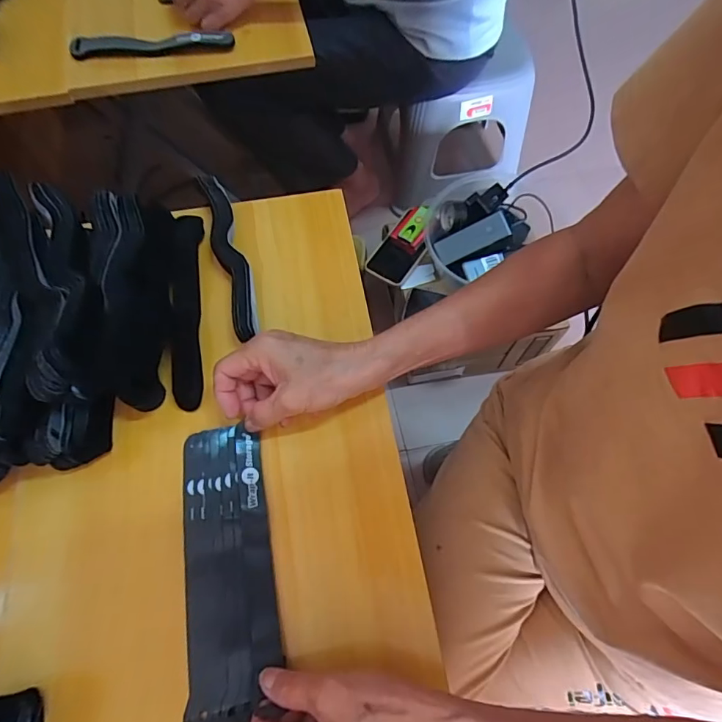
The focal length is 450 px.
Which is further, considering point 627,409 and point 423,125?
point 423,125

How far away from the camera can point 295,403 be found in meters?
0.325

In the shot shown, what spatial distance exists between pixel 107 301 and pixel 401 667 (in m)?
0.348

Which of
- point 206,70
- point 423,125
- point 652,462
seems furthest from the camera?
point 423,125

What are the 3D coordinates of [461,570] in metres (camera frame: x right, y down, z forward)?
(0.082, 0.172, 0.370)

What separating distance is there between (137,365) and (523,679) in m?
0.415

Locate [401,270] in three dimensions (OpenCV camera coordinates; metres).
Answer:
(0.072, -0.161, 0.803)

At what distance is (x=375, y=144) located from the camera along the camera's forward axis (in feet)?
3.476

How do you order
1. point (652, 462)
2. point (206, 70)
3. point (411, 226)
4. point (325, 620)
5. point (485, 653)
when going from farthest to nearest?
point (411, 226), point (206, 70), point (485, 653), point (325, 620), point (652, 462)

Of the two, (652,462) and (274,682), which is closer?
(652,462)

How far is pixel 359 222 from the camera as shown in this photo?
106.4cm

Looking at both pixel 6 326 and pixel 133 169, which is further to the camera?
pixel 133 169

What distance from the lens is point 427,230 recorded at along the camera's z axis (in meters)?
0.812

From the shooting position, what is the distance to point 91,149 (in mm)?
1203

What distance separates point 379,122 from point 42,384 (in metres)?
0.949

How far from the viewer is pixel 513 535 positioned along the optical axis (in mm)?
390

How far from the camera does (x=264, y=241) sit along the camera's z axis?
0.449m

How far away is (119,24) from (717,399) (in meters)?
0.873

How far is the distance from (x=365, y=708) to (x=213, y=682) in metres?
0.120

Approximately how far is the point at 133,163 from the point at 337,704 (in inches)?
50.70

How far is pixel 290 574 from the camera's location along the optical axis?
0.335 meters

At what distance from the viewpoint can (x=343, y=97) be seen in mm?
746

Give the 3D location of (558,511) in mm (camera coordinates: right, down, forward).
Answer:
(146, 110, 332)
